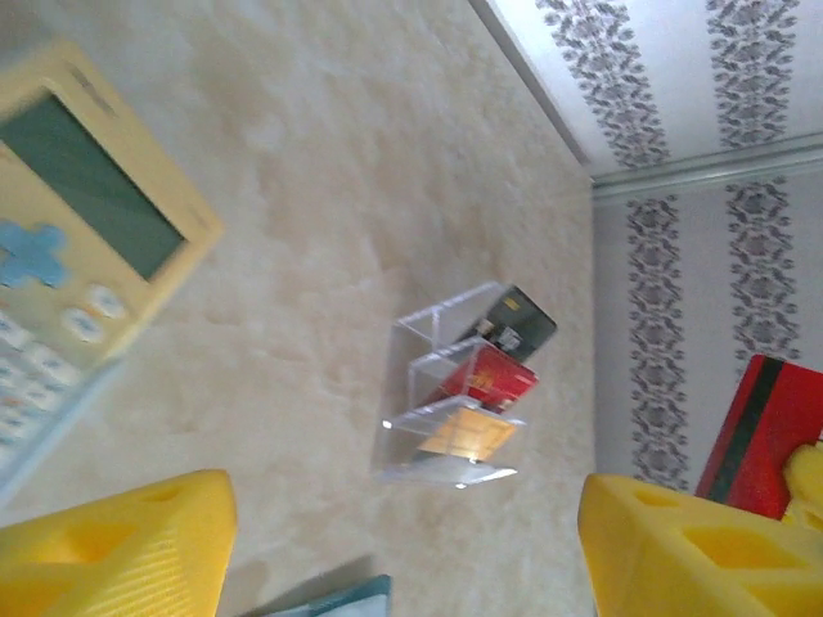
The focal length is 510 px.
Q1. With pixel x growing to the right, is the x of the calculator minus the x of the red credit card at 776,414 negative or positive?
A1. negative

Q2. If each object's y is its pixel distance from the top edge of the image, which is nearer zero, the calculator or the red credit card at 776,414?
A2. the calculator

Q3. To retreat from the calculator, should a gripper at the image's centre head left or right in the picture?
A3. right

